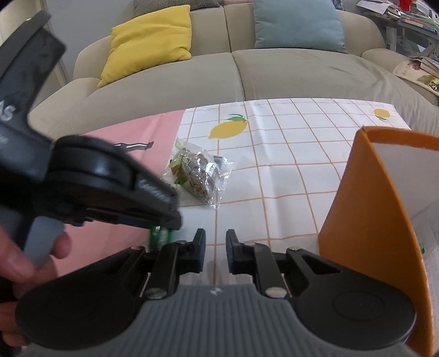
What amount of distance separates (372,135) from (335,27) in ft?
3.272

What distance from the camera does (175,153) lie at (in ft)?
0.972

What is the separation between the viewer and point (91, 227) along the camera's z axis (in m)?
0.218

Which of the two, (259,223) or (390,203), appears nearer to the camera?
(390,203)

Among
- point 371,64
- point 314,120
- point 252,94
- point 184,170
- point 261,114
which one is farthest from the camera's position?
point 371,64

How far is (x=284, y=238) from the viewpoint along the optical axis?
176 mm

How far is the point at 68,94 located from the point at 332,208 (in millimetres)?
1130

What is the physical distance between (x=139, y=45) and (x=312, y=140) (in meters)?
0.850

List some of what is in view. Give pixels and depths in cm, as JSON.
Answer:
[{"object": "beige sofa", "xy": [247, 72], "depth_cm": 53.8}, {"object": "green sausage", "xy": [160, 236], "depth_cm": 18.4}, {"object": "orange box", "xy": [370, 219], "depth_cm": 7.7}]

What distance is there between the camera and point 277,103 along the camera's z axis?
1.195 feet

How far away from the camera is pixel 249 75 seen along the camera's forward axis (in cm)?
51.4

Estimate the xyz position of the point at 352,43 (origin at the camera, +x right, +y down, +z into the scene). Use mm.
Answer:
(738, -771, 735)

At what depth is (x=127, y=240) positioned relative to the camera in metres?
0.199

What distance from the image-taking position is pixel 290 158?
249mm

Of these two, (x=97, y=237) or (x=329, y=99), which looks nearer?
(x=97, y=237)

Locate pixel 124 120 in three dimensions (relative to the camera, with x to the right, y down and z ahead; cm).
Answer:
(-22.0, -15.4, 43.7)

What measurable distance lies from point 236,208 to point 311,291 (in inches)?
6.11

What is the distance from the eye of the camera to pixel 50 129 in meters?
0.591
